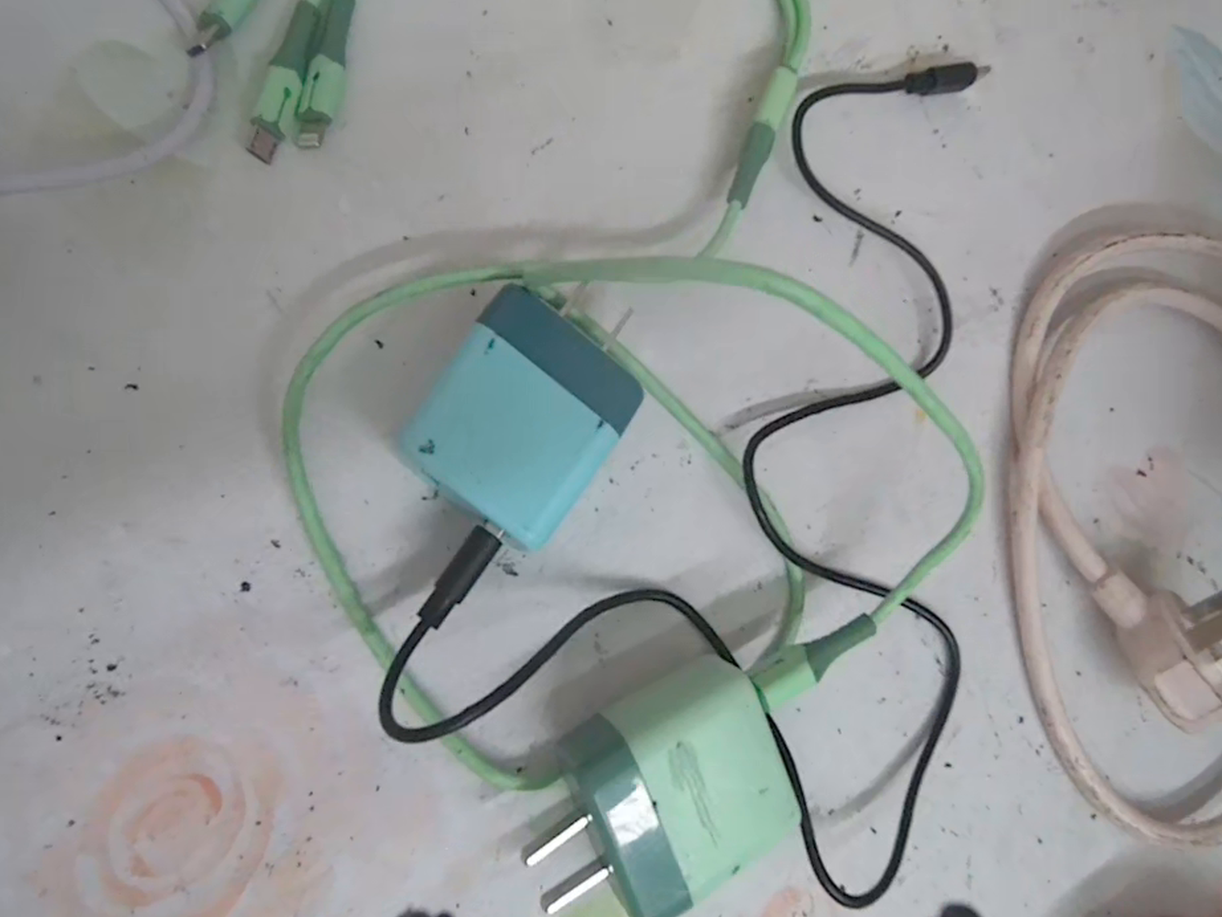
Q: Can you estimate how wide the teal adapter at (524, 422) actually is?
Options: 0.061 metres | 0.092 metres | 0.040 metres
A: 0.040 metres
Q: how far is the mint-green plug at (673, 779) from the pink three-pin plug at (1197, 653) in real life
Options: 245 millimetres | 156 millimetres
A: 156 millimetres
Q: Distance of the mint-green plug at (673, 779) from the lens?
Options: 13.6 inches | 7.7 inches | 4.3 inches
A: 7.7 inches
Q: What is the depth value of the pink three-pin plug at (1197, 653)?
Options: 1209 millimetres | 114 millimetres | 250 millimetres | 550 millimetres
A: 250 millimetres
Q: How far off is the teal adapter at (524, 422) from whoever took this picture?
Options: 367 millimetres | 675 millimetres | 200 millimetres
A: 200 millimetres
